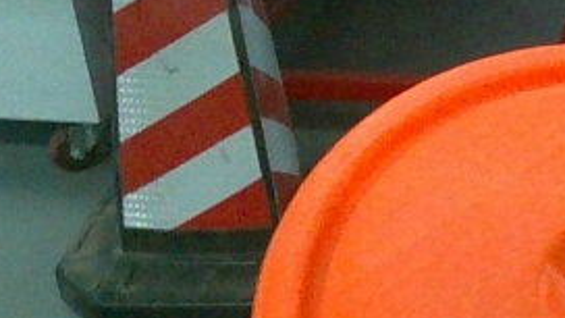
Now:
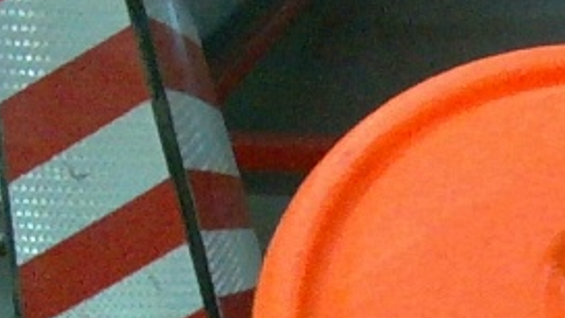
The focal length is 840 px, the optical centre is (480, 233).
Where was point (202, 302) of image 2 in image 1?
[260, 173]
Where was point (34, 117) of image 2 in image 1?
[140, 23]
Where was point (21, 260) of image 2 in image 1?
[123, 138]
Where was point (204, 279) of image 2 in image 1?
[262, 155]
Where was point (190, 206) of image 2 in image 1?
[253, 95]
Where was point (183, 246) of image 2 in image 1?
[248, 127]
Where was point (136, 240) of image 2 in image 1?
[211, 121]
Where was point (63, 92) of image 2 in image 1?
[162, 4]
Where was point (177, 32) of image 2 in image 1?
out of view
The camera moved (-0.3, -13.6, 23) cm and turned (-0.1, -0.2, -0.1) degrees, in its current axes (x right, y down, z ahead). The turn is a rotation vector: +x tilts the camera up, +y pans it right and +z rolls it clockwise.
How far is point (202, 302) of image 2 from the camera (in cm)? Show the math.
Match in image 1: (260, 173)
Lens distortion: small
With the camera's turn undone = (260, 173) rotated by (0.1, 0.2, 0.1) degrees = (263, 171)
Disparity in y = 171 - 302 = -131 px
Pixels from centre = 171 - 233 = -62 px
Depth = (focal length · move down - pixels from centre · move ahead) / disparity = (840 · (-13.6) - (-62) · 23) / (-131) = (-11424 - (-1426)) / (-131) = -9998 / (-131) = 76.3 cm
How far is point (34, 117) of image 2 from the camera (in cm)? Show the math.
Match in image 1: (140, 23)
Lens distortion: small
With the camera's turn undone = (140, 23) rotated by (0.1, 0.2, 0.1) degrees = (144, 21)
Disparity in x = 144 - 34 = 110 px
Pixels from centre = 144 - 480 = -336 px
Depth = (focal length · move right - pixels from centre · move ahead) / disparity = (840 · (-0.3) - (-336) · 23) / 110 = (-252 - (-7728)) / 110 = 7476 / 110 = 68.0 cm
